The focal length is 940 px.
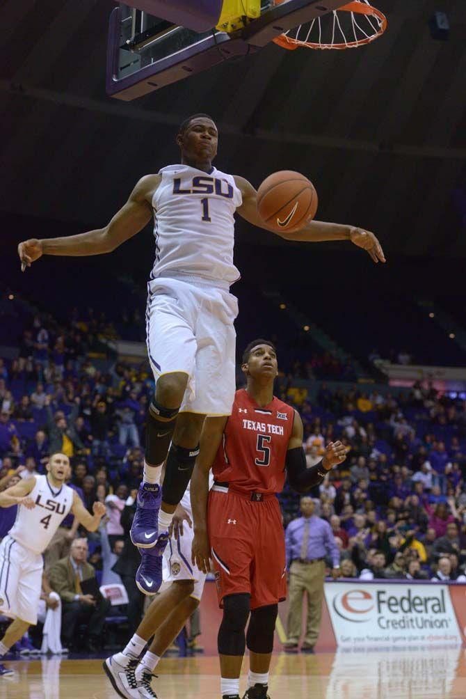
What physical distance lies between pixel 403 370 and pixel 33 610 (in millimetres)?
22857

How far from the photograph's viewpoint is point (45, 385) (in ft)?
66.5

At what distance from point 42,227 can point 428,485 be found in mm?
12231

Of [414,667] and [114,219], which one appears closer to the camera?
[114,219]

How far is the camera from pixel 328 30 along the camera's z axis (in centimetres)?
2044

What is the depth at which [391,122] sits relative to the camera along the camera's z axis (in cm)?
2391

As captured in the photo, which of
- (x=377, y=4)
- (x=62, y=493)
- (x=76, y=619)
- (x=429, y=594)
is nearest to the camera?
(x=62, y=493)

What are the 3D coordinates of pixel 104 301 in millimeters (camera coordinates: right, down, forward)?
(-3859, -1433, 28125)

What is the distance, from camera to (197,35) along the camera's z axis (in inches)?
279

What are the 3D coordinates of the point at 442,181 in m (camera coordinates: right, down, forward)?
(5.76, -4.61, 25.69)

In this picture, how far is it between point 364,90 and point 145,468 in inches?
759

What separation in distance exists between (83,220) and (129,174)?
195 cm

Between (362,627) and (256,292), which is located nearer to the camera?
(362,627)

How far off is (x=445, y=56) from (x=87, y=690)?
18930mm

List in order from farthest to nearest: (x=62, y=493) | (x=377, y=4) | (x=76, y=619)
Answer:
(x=377, y=4), (x=76, y=619), (x=62, y=493)

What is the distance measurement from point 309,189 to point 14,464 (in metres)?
10.9

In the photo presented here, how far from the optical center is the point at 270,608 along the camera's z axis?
5891 mm

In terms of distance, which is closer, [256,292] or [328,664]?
[328,664]

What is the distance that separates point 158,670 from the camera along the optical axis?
9820 mm

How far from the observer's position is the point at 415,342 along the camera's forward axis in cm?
3259

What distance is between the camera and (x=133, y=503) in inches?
494

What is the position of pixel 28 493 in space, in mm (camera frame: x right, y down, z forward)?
(-2135, 1510, 9781)

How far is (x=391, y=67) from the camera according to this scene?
22.5 metres
